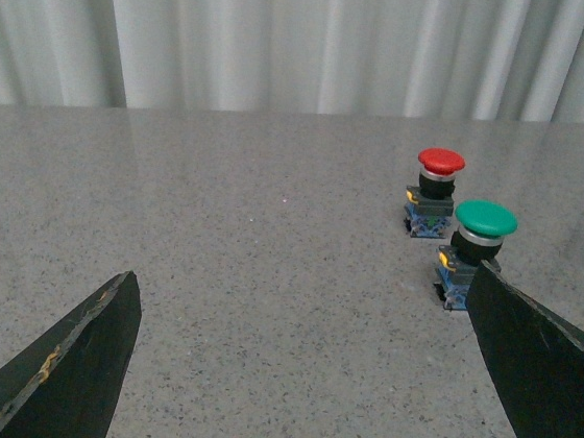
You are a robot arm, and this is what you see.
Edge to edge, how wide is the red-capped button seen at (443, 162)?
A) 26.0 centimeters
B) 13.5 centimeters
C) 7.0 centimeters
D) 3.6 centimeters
D
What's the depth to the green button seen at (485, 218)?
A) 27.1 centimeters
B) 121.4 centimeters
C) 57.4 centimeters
A
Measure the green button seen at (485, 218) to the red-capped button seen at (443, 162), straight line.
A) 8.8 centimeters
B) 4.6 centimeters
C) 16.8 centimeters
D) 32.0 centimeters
A
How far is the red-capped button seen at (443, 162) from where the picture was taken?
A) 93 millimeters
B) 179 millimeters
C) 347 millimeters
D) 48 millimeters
C
